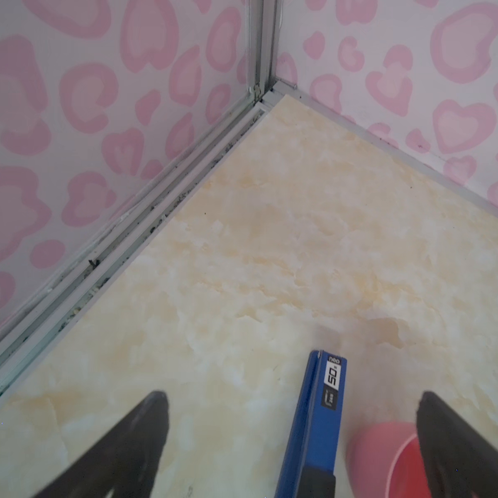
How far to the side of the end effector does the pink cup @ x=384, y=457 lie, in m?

right: 0.061 m

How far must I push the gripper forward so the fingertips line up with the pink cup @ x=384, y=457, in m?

0.038 m

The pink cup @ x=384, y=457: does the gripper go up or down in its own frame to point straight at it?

down

